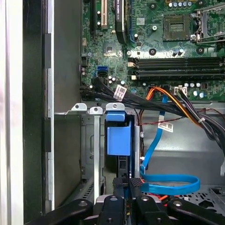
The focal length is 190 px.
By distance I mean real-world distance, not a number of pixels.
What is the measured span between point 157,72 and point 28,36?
198 mm

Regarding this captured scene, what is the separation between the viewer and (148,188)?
0.515 ft

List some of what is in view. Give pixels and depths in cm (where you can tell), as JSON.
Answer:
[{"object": "blue data cable", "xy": [172, 191]}, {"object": "disk", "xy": [118, 136], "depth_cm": 17.3}]

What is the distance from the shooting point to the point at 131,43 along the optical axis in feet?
1.021

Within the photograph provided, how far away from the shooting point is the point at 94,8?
31.4cm

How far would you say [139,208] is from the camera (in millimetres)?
98

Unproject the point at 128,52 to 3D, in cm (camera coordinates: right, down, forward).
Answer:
(2.7, -10.0, 31.1)

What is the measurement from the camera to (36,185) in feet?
0.543

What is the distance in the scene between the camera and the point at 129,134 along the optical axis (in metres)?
0.172

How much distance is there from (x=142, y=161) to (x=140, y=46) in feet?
0.609

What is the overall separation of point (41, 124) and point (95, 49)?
0.197 metres

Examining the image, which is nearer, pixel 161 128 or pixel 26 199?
pixel 26 199

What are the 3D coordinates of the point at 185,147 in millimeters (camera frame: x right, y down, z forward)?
(125, 59, 316)

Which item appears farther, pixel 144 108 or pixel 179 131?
pixel 179 131

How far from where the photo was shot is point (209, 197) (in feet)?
0.929

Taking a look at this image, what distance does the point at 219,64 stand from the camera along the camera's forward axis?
0.932 ft

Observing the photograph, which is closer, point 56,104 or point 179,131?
point 56,104

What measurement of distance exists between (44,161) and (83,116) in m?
0.172
